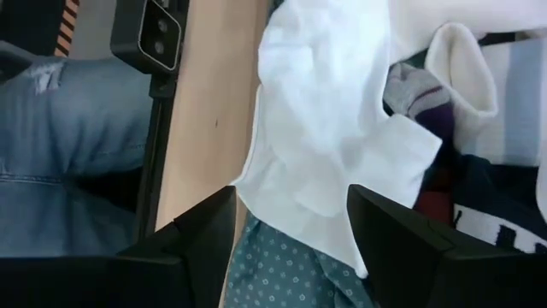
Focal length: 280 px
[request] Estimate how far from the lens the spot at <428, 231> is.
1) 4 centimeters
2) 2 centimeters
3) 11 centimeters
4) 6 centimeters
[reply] 4)
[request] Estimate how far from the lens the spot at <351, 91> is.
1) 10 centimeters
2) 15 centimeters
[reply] 2)
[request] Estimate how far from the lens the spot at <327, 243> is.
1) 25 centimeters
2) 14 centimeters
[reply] 2)
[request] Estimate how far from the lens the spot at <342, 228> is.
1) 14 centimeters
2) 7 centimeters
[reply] 1)
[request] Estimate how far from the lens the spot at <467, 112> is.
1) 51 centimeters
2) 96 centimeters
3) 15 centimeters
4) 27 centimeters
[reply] 3)
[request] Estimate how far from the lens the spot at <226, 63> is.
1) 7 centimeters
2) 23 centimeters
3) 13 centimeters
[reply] 2)
